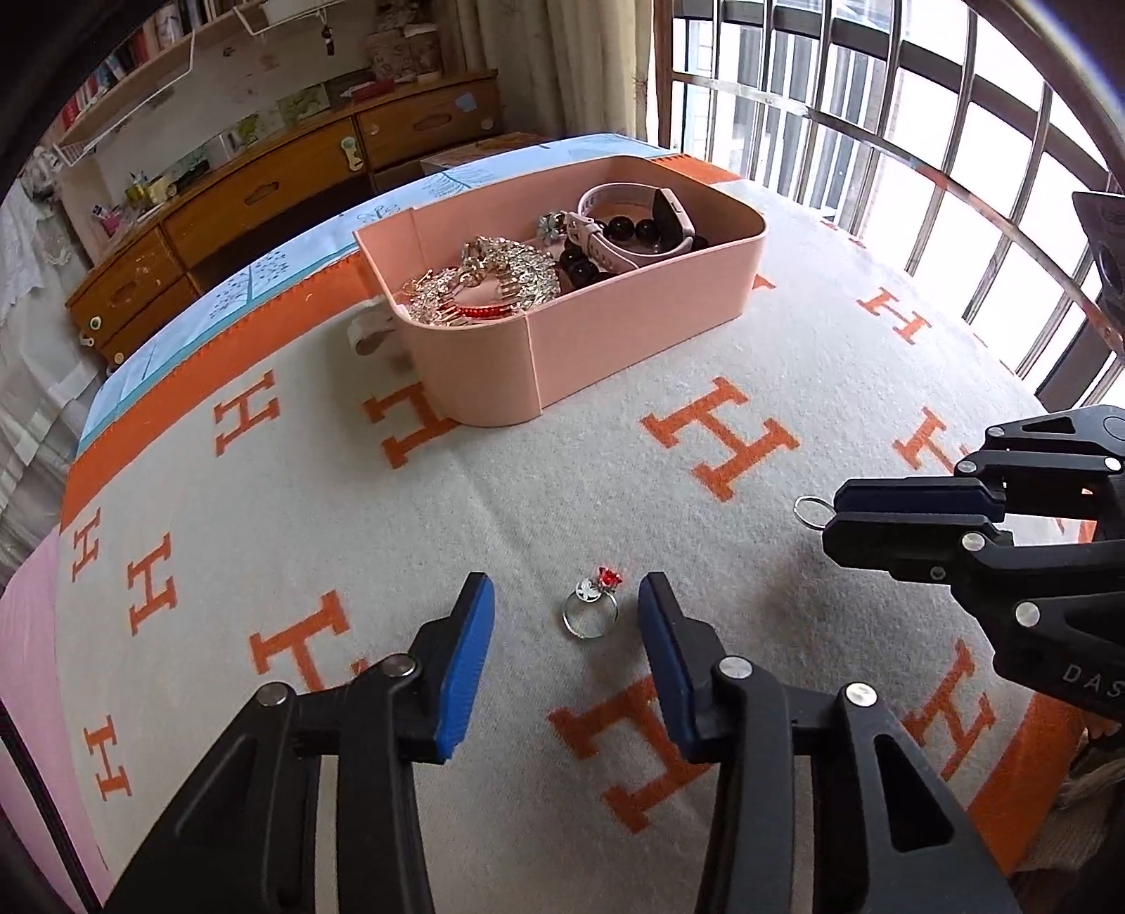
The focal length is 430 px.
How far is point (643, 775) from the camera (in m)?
0.100
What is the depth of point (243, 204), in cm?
61.2
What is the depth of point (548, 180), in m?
0.210
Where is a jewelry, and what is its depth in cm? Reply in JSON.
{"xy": [591, 591], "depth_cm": 12.9}
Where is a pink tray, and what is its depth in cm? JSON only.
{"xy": [493, 372], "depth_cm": 14.1}
